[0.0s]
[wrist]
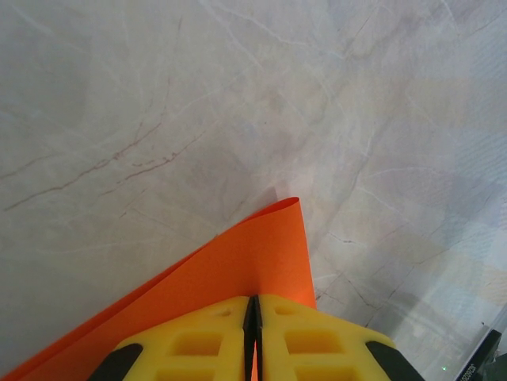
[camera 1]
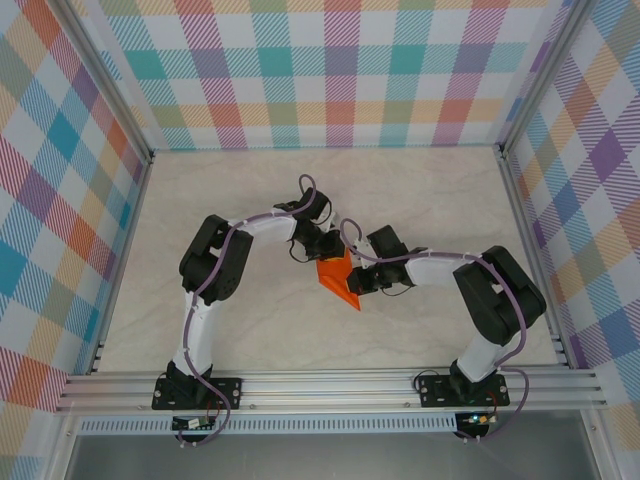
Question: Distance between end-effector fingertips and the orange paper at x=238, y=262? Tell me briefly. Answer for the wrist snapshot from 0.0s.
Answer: Something like 0.8 inches.

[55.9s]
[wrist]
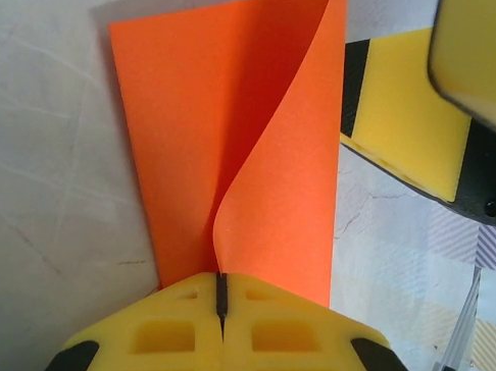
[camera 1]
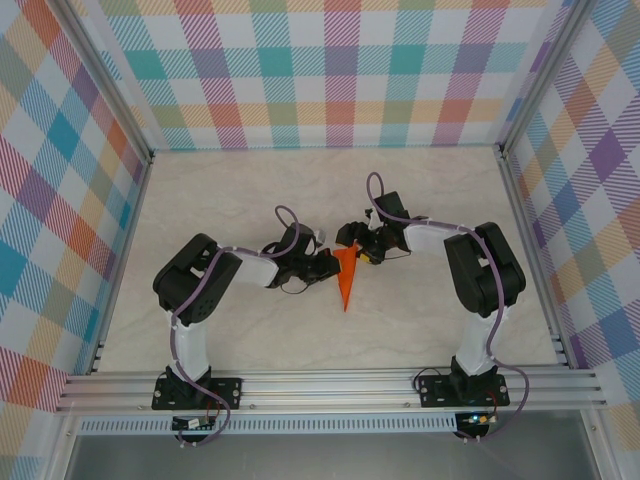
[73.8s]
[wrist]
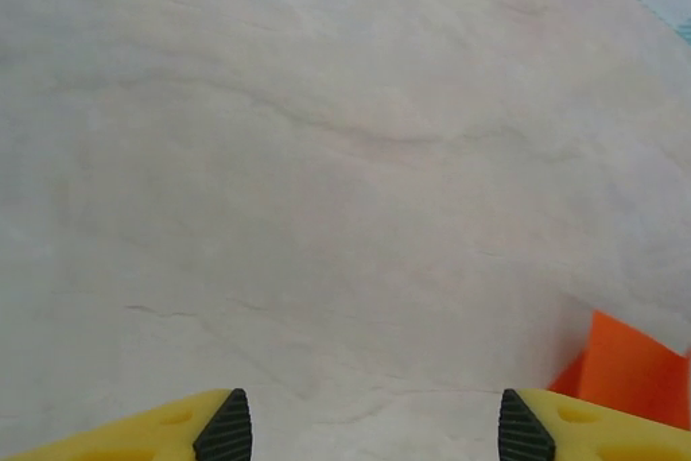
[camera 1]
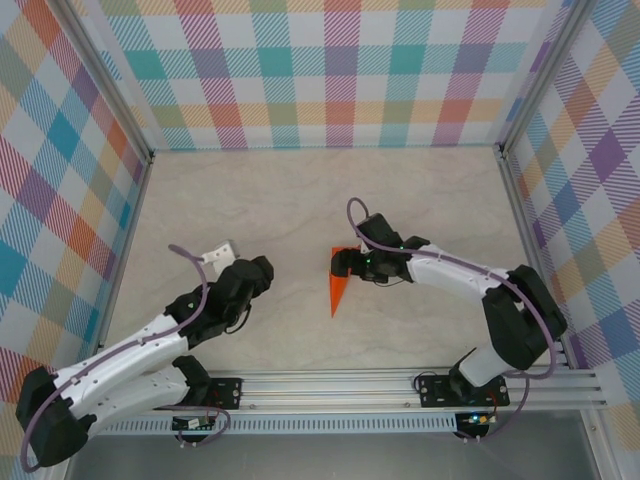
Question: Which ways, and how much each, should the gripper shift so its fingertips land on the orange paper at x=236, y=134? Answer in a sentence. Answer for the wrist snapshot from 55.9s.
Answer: The move is 0.1 inches to the right, 1.4 inches up and 0.5 inches forward.

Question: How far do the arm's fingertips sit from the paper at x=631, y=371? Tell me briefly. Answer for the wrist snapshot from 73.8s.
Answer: Something like 10.5 inches.

